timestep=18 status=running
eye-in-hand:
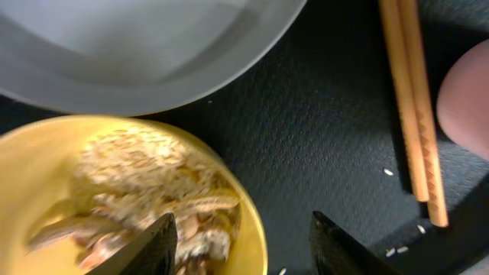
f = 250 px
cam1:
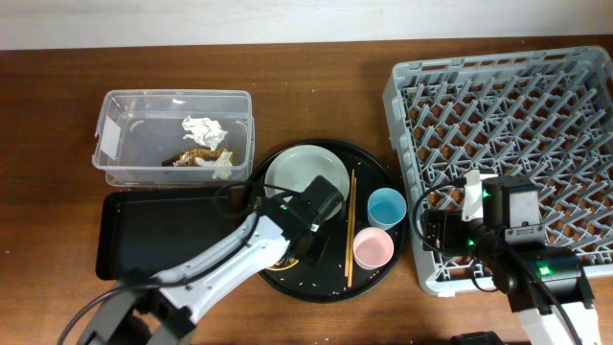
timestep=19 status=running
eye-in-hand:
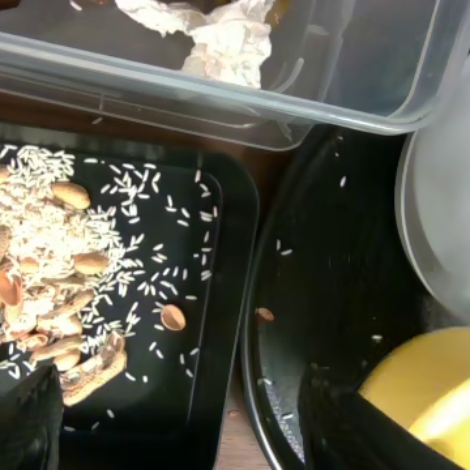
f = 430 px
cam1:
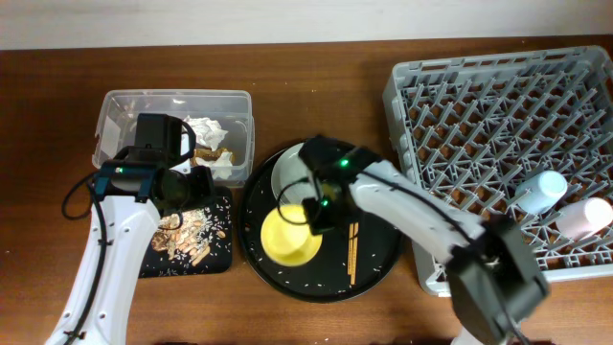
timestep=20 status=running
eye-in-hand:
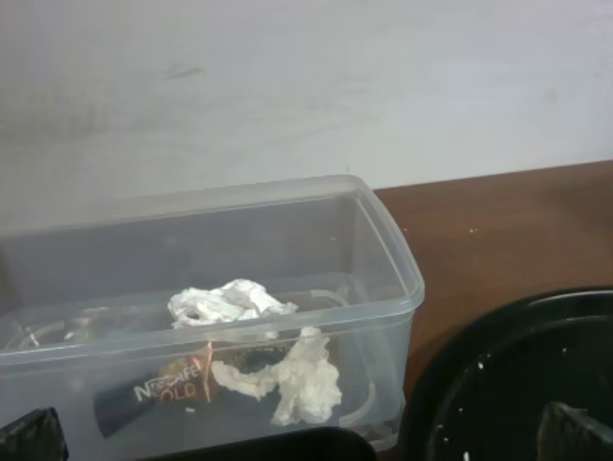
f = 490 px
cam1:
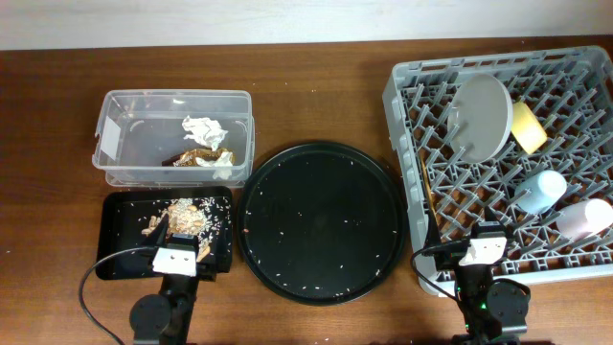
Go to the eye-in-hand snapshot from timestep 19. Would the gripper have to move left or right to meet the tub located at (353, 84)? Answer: right
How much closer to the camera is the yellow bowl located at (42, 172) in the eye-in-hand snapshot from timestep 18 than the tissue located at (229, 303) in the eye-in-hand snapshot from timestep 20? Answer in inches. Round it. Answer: 11 in
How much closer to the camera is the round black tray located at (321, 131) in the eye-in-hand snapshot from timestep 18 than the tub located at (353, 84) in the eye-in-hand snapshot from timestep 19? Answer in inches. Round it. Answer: 3 in
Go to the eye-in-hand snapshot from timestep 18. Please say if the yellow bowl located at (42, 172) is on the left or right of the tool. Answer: left
